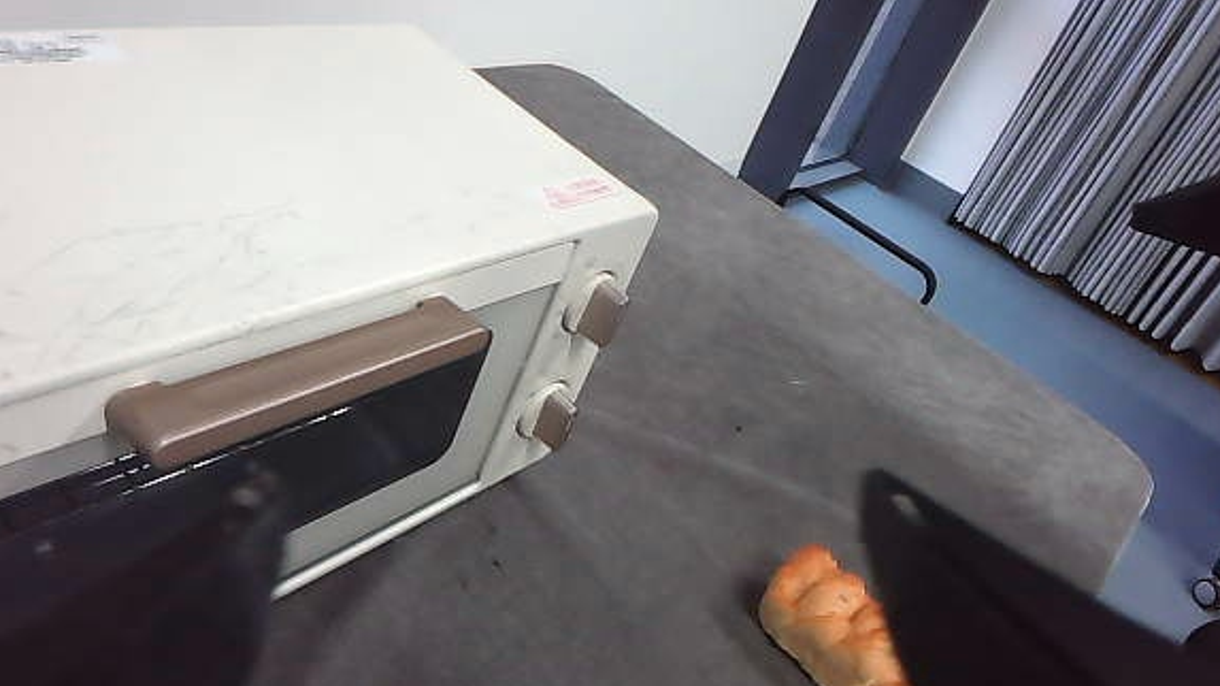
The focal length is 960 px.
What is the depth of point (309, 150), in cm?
41.0
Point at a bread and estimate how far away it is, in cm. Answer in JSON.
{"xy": [818, 612], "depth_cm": 53.3}
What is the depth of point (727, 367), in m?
0.770
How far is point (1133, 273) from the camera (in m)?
3.281
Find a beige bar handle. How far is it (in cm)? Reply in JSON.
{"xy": [184, 420], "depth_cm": 28.4}
